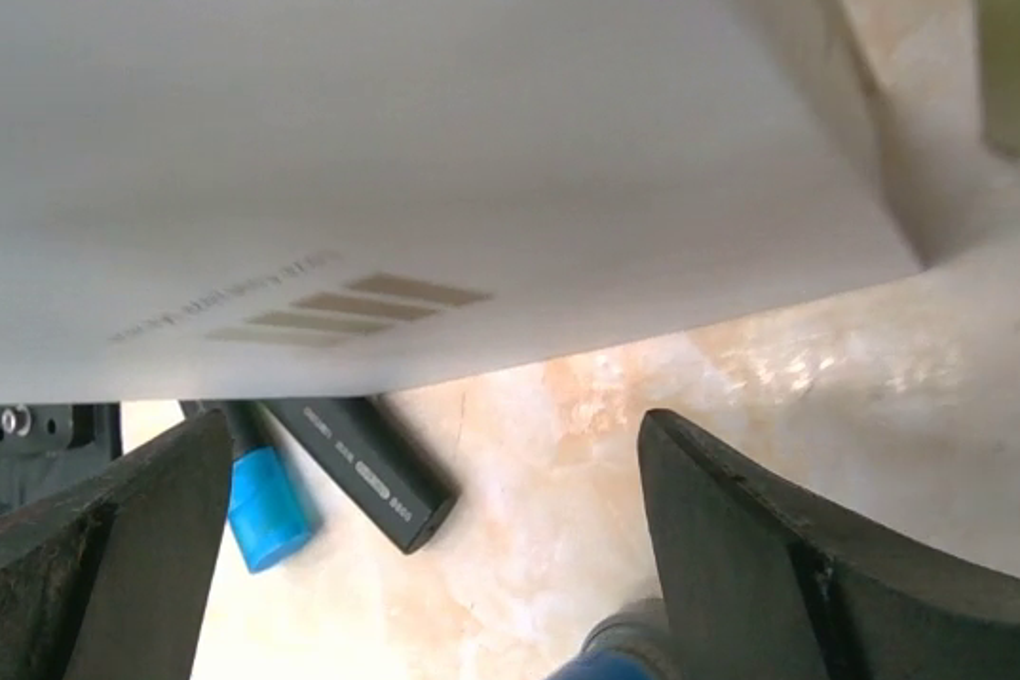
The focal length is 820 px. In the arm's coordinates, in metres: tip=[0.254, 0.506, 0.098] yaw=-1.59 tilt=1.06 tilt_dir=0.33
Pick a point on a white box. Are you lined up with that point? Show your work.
White box: at (84, 101)
Going straight down, the gripper lands at: (598, 417)
Gap right in the picture ≈ 0.025 m, ignoring height (the point only appears left of the landing spot because of the viewpoint)
Gap up in the picture ≈ 0.028 m
Picture right, in the arm's axes = (cos(yaw), sin(yaw)) = (cos(-1.59), sin(-1.59)) = (-0.019, -1.000)
Picture up, in the arm's axes = (-sin(yaw), cos(yaw)) = (1.000, -0.019)
Move = gap right × picture right + gap up × picture up = 0.025 × (-0.019, -1.000) + 0.028 × (1.000, -0.019) = (0.028, -0.026) m
New position = tip + move = (0.254, 0.506) + (0.028, -0.026) = (0.282, 0.480) m
Distance to move = √(0.028² + (-0.026)²) = 0.038 m
Lined up (within 0.02 m)? 0.038 ≥ 0.02, so no
